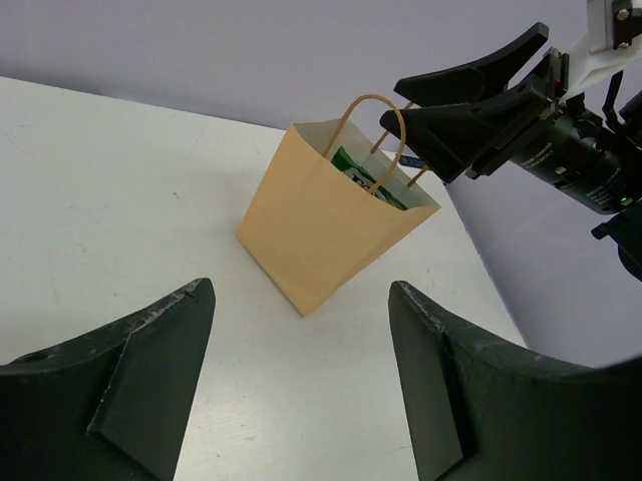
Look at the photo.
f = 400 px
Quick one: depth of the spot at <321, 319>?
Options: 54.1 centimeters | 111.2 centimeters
54.1 centimeters
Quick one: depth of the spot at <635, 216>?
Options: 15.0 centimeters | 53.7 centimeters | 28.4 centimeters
28.4 centimeters
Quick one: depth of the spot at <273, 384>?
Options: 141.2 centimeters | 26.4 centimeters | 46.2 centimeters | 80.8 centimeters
46.2 centimeters
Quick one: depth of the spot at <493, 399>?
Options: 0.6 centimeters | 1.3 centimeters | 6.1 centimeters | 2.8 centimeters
6.1 centimeters
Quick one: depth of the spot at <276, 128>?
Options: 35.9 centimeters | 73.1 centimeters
73.1 centimeters
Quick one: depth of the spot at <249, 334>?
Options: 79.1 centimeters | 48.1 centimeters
48.1 centimeters
